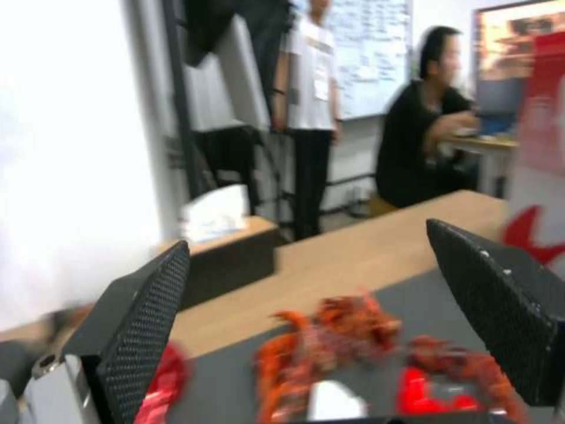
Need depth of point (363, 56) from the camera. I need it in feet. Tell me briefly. Estimated at 9 feet.
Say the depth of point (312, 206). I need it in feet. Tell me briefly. Depth: 7 feet.
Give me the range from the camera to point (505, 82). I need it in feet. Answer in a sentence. The depth is 4 feet.
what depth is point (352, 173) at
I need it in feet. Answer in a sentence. The camera is 10 feet from point (352, 173).
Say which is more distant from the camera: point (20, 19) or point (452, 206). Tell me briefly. Looks like point (452, 206).
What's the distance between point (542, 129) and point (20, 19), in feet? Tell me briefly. About 3 feet apart.
